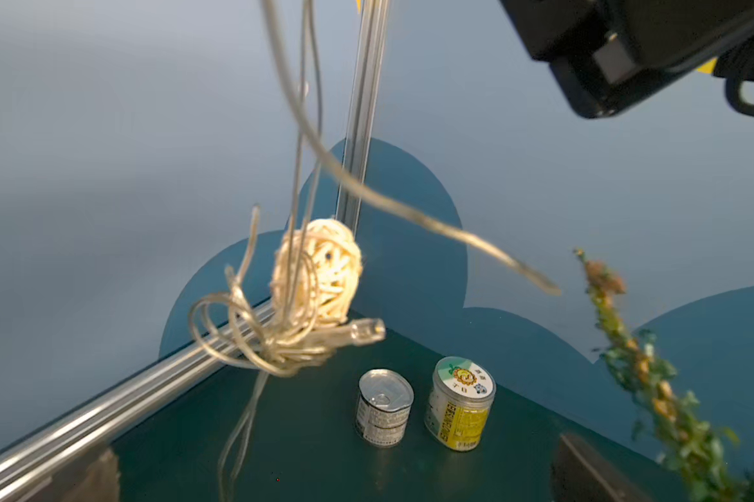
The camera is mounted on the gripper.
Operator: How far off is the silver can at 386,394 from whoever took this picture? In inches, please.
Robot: 22.5 inches
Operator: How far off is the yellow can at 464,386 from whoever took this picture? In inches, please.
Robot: 22.5 inches
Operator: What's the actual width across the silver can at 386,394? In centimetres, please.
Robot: 6.9 centimetres
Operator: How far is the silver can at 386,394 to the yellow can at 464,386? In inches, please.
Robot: 4.0 inches
